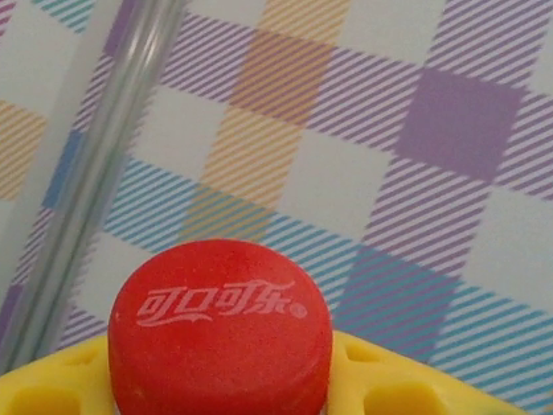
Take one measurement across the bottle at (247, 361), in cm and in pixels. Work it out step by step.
Real size ≈ 2.8 cm
Edge pixels: (109, 361), (330, 361)
Apparent size = 330 - 109 = 221 px
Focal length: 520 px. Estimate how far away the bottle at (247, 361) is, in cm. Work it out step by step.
Distance from the camera = focal length × real size / apparent size = 520 × 2.8 / 221 = 6.6 cm
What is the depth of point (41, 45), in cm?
47.2
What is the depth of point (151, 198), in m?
0.563
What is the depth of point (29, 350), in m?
0.553
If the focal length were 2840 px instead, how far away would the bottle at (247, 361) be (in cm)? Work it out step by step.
Distance from the camera = focal length × real size / apparent size = 2840 × 2.8 / 221 = 36.0 cm
